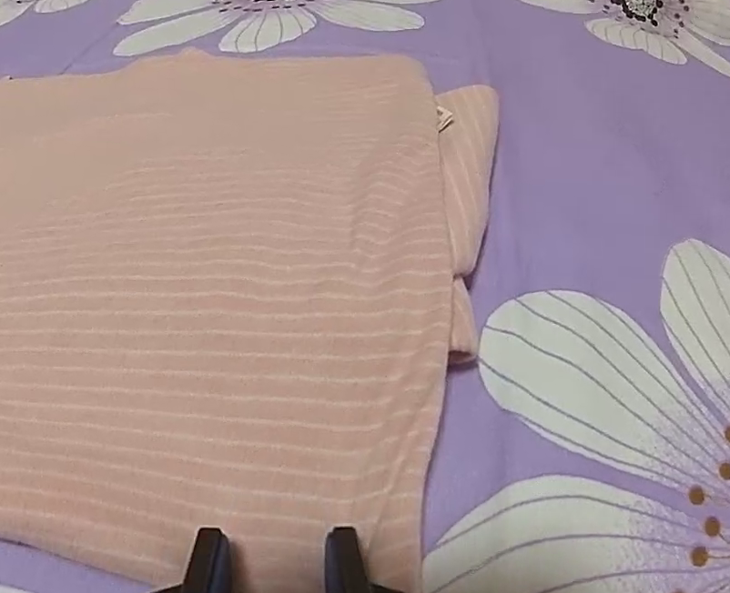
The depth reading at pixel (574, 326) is 167 millimetres.
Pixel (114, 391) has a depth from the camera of 129 millimetres.
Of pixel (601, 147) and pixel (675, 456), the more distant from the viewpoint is pixel (601, 147).
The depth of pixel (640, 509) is 127 millimetres.
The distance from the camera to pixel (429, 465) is 132 millimetres.
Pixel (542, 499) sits 127 millimetres from the camera.
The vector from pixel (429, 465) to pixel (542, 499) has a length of 30 millimetres.
